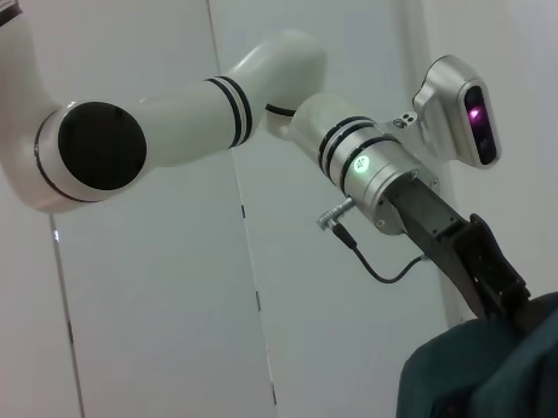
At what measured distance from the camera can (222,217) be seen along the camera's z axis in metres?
1.549

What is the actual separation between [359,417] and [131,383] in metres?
0.473

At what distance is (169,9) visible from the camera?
5.112 feet

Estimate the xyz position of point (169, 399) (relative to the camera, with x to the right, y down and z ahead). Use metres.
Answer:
(-0.225, 0.393, 1.520)

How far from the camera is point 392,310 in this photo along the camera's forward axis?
149.2 centimetres

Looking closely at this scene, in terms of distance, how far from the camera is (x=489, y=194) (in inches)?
46.84

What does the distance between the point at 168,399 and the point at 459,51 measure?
892 millimetres

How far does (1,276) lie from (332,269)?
2.184 ft

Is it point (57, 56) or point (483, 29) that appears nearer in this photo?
point (483, 29)

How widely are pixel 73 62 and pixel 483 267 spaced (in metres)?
1.223

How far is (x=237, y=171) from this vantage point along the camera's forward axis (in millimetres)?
1544

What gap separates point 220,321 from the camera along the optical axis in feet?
5.066

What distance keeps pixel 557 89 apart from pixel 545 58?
0.049 meters

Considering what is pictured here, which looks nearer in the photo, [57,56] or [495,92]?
[495,92]

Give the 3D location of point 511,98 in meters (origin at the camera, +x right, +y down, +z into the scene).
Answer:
(0.340, -0.162, 1.069)

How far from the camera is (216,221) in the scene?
5.082ft

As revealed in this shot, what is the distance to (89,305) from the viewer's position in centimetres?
152.3

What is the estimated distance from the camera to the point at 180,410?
152.0 cm

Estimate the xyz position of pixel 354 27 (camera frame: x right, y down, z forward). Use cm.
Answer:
(15.4, -36.8, 149.3)

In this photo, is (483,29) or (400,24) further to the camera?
(400,24)

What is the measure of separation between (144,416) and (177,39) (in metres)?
0.781
